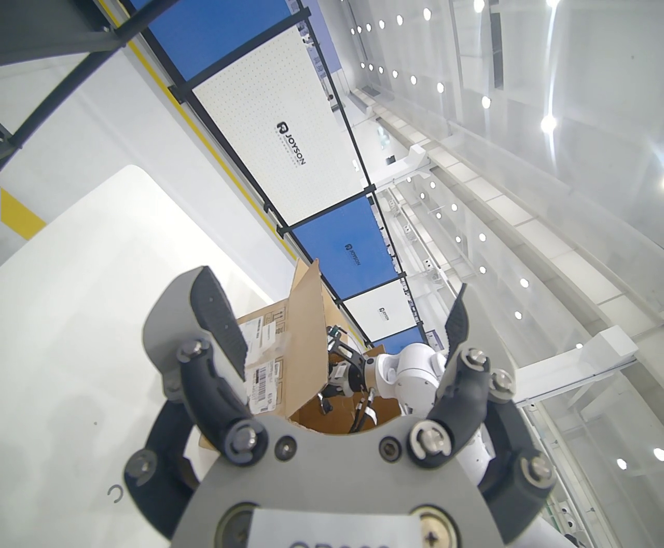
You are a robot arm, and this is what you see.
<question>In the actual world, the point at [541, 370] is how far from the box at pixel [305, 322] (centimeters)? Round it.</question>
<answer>About 570 cm</answer>
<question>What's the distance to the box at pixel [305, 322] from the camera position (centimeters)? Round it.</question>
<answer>About 40 cm</answer>
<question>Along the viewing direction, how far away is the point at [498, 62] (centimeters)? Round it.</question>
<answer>About 410 cm</answer>
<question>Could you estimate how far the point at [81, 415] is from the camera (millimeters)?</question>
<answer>About 256 mm</answer>
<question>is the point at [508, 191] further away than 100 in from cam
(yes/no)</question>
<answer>Yes</answer>
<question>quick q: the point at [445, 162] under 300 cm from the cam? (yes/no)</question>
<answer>No</answer>
